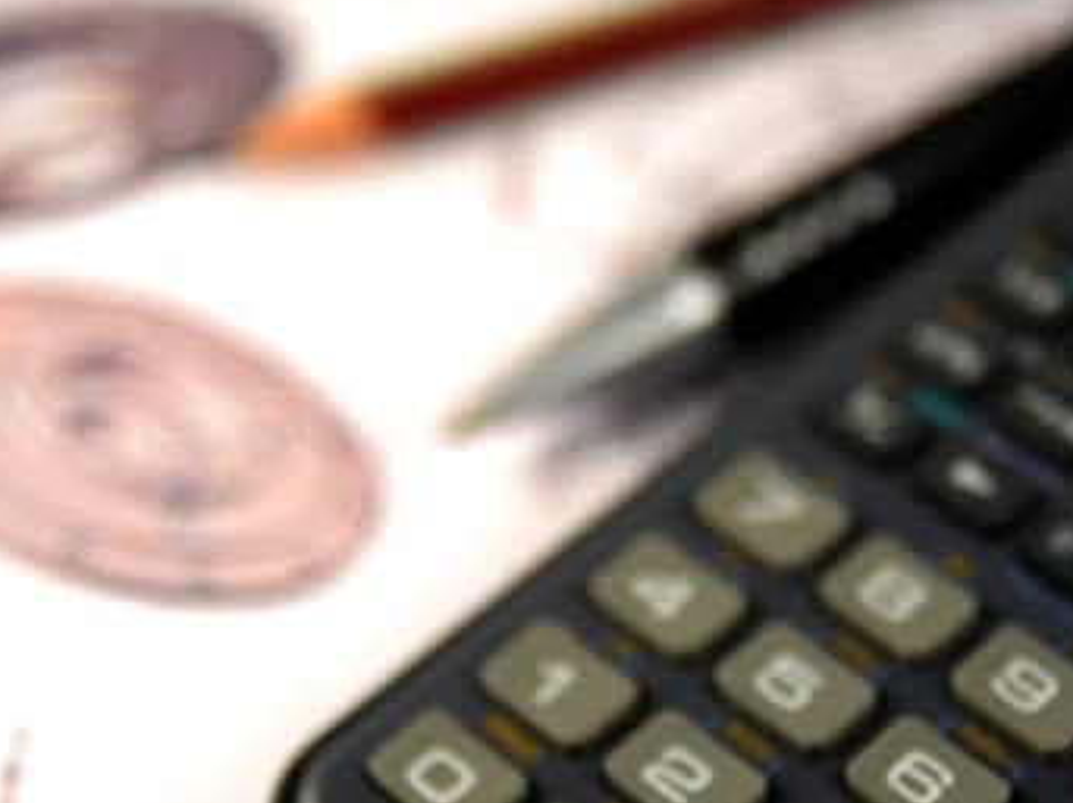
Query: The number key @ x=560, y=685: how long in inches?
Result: 0.4 inches.
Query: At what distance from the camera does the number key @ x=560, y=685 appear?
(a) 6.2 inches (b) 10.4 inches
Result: (b) 10.4 inches
